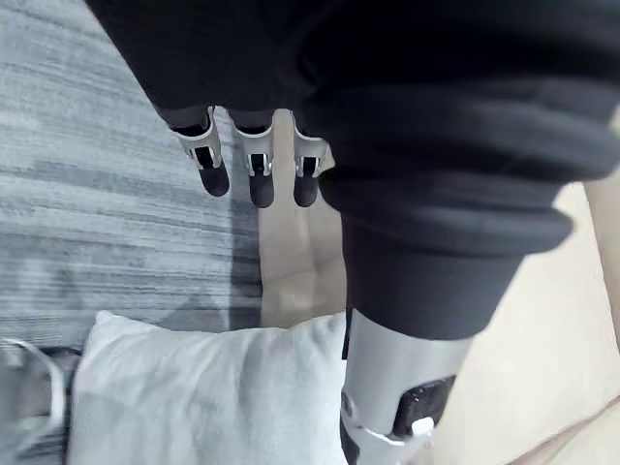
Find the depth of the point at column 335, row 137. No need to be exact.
61 mm
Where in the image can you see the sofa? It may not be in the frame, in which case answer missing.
column 299, row 266
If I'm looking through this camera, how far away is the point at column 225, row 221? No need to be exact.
526 mm
